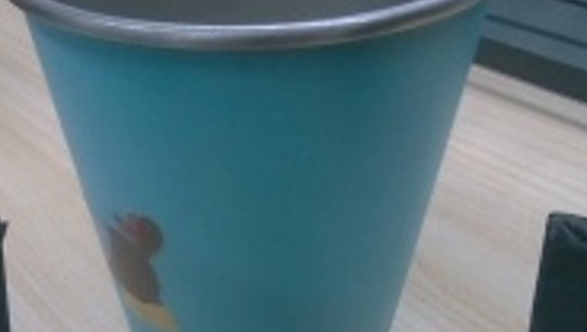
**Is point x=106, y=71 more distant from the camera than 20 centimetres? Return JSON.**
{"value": false}

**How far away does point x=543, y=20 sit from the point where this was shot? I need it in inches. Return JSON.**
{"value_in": 12.5}

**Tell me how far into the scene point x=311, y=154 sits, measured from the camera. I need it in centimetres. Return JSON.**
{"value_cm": 10.4}

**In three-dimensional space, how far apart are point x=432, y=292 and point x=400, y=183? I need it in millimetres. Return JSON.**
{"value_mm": 100}

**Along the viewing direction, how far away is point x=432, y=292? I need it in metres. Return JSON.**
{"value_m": 0.210}

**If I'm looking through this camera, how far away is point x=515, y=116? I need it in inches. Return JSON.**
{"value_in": 11.4}

